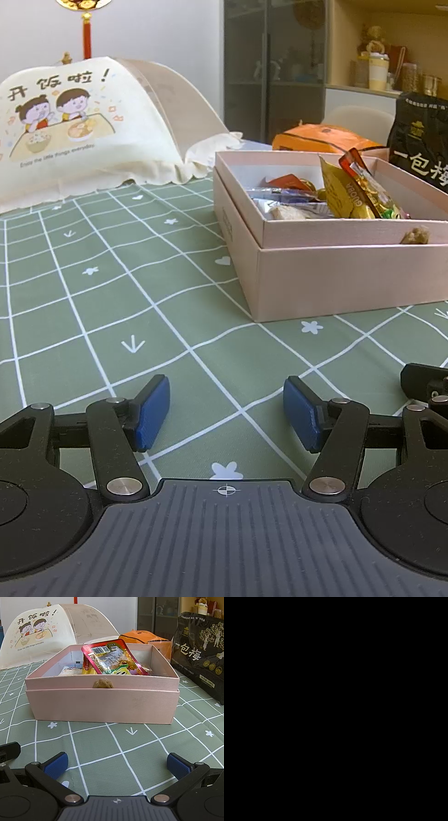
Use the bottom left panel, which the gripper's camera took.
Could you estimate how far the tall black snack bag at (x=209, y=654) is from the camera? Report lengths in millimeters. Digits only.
252

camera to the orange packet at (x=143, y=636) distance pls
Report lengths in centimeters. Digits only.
37.3

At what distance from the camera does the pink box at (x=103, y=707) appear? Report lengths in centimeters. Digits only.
18.6

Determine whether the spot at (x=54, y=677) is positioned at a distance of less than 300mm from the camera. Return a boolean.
true

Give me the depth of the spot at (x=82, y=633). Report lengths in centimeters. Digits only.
56.1

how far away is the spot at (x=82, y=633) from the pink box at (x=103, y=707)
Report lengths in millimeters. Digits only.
499

